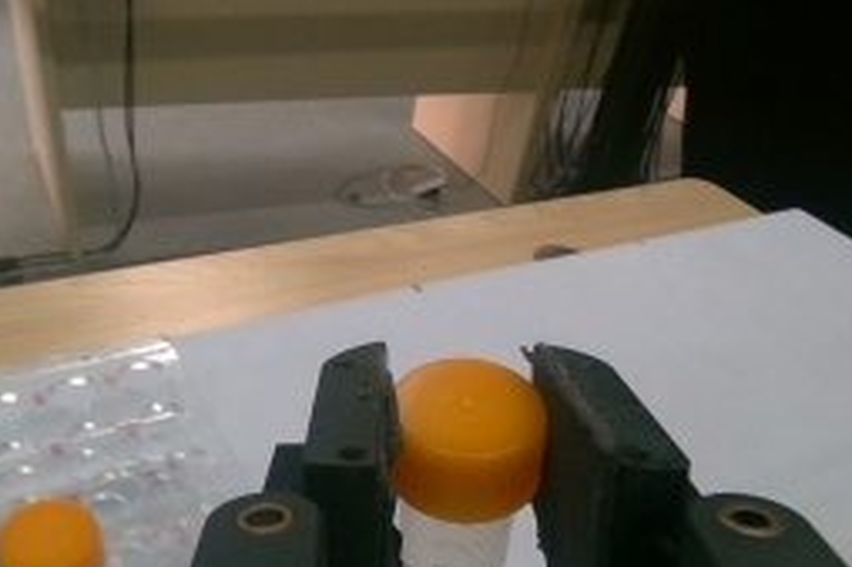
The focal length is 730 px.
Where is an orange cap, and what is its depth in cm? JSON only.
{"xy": [471, 404], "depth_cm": 10.0}
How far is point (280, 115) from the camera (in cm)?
229.0
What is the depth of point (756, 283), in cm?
52.2
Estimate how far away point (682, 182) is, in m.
0.685
